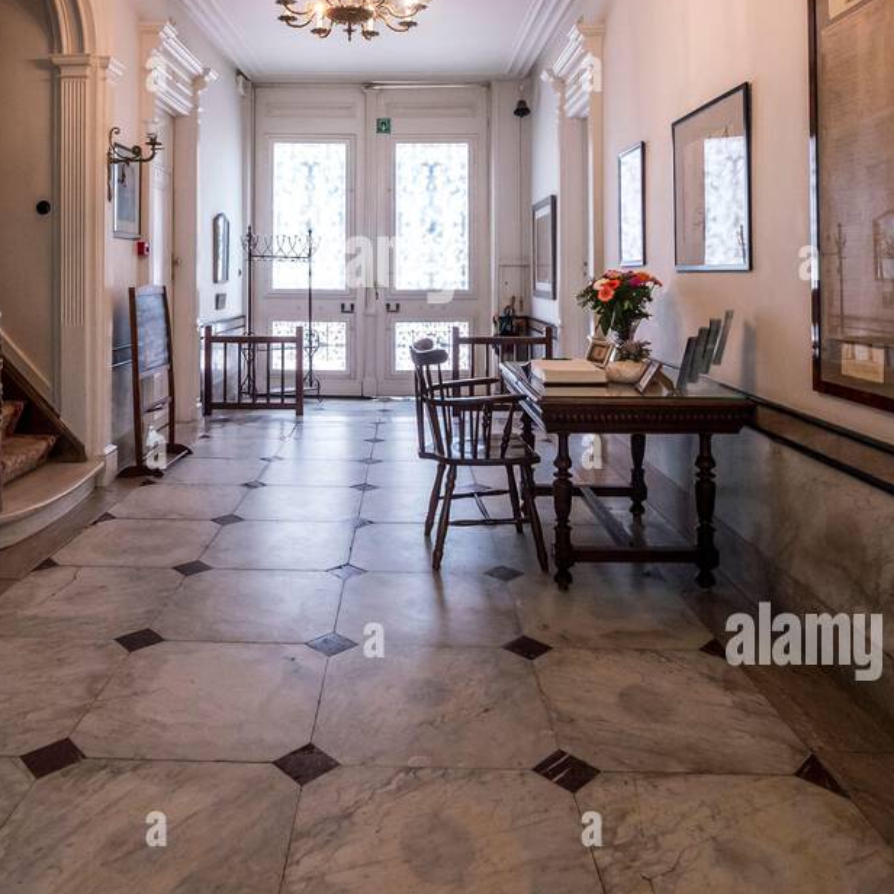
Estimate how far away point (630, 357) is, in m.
3.757
